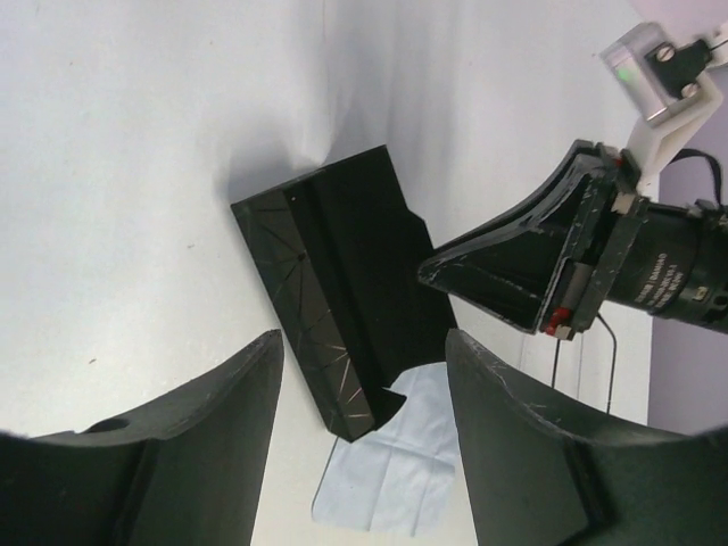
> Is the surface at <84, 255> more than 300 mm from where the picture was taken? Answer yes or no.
No.
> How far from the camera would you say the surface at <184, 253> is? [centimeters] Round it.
About 23 cm.
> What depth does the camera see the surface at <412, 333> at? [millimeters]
That's 299 mm.
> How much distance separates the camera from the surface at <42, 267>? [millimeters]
189 mm or so.
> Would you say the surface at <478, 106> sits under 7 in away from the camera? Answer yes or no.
No.
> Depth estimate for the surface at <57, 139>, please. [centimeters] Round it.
19 cm, roughly.
